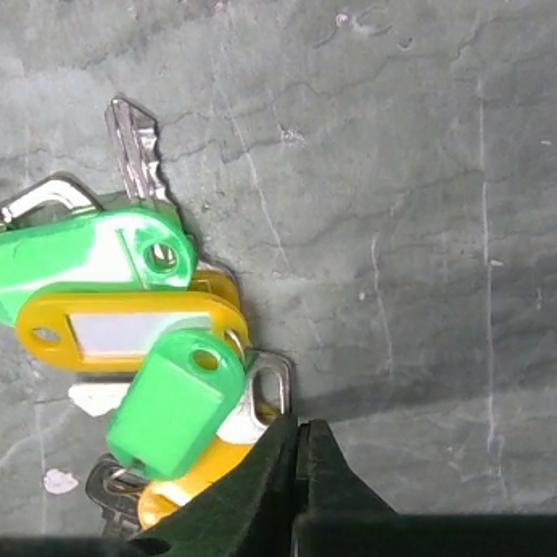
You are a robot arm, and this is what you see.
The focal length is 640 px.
**Mirror the photo across its vertical centre line. From the yellow key located at (97, 332), which way is the green tag located at (187, 388) now, right or left?
A. left B. right**
A

**Someone behind the camera has a finger on the yellow key located at (97, 332). Should I tell them to slide it right or left to reach the green tag located at (187, 388)?
A. right B. left**
A

